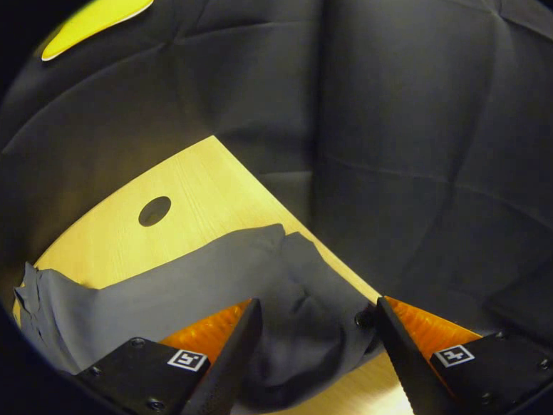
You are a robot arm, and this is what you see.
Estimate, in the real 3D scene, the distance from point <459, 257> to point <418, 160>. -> about 23.4 cm
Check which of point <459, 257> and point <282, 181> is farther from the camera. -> point <282, 181>
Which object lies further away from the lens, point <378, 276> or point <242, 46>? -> point <378, 276>
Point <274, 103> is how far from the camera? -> about 36.7 cm
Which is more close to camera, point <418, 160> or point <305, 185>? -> point <418, 160>
